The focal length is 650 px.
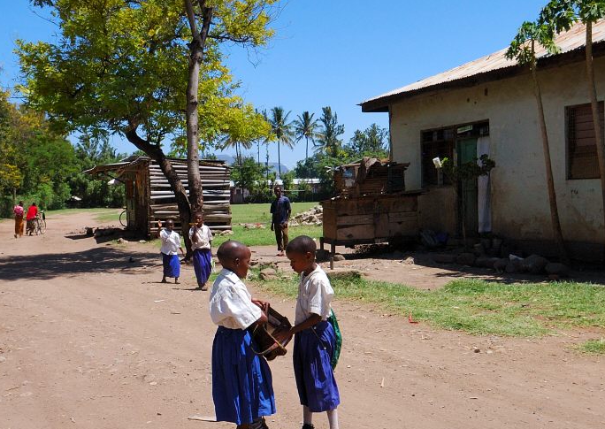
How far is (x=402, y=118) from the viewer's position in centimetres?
1805

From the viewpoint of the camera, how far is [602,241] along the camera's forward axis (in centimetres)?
1245

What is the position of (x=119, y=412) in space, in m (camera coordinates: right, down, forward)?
(-1.46, 1.59, 5.15)

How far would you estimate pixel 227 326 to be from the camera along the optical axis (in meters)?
4.15

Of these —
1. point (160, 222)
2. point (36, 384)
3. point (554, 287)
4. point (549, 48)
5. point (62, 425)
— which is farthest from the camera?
point (160, 222)

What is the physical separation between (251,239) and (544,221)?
1060 cm

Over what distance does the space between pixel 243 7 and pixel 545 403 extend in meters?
14.6

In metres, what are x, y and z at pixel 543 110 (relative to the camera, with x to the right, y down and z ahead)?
(4.99, -2.16, 13.54)

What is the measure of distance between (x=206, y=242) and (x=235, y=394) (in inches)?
302

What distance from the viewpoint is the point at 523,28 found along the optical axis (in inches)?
472

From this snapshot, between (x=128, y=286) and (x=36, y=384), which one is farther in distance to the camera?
(x=128, y=286)

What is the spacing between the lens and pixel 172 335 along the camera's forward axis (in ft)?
25.9

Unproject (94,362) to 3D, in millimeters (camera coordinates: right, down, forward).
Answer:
(-2164, 1534, 6674)

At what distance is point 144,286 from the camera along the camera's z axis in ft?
40.8

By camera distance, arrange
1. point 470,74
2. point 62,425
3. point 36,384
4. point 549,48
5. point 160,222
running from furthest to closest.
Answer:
1. point 160,222
2. point 470,74
3. point 549,48
4. point 36,384
5. point 62,425

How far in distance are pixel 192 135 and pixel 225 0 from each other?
161 inches

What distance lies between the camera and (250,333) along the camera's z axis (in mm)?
4209

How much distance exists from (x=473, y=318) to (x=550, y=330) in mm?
938

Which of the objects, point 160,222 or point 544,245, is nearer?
point 544,245

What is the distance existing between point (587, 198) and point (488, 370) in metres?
7.91

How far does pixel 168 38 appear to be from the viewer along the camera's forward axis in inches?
670

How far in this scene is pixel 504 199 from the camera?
48.2ft

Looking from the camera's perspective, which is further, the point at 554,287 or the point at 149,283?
the point at 149,283
